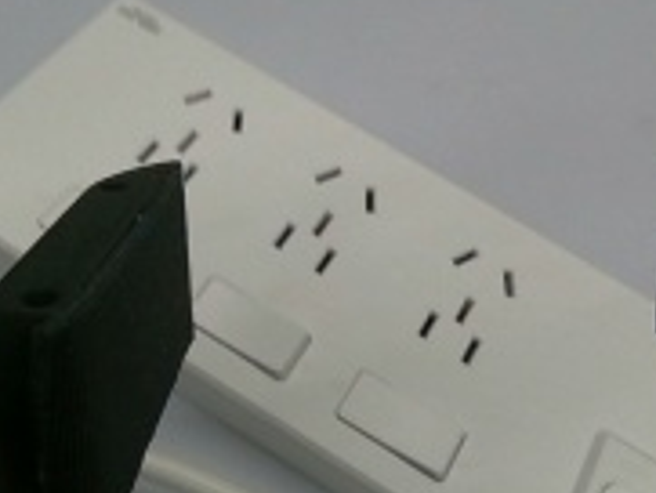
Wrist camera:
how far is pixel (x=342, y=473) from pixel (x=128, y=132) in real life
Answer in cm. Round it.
Around 11 cm
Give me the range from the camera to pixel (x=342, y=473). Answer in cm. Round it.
Around 19 cm
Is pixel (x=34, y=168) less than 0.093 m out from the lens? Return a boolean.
False
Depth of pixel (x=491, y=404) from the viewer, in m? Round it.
Around 0.20 m
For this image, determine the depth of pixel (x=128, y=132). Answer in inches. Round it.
Around 9 in
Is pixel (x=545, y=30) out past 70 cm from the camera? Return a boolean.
False
